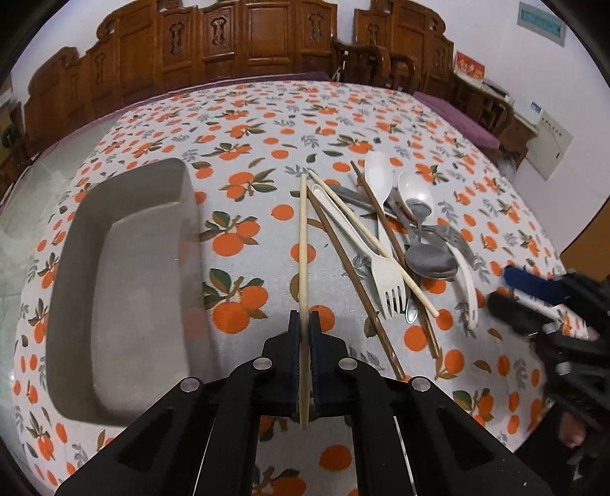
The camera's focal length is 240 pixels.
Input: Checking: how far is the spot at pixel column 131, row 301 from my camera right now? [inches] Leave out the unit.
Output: 6.0
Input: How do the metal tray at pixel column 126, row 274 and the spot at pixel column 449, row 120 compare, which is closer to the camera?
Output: metal tray at pixel column 126, row 274
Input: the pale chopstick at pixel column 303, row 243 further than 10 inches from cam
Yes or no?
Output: no
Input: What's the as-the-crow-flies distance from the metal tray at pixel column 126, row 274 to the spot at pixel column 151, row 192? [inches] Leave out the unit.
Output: 3.3
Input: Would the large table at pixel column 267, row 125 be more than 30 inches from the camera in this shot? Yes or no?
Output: no
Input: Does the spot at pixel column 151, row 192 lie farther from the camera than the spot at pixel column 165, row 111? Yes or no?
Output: no
